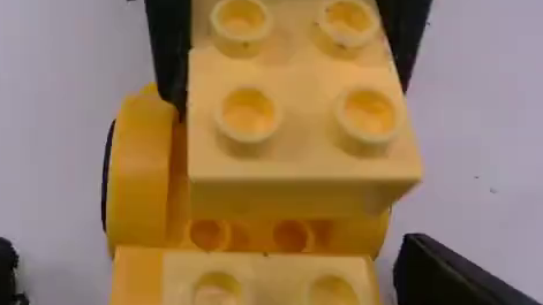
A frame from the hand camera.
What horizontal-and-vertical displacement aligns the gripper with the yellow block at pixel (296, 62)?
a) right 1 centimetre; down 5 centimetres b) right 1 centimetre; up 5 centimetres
b

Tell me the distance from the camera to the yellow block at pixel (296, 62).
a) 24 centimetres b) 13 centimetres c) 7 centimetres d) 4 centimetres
c

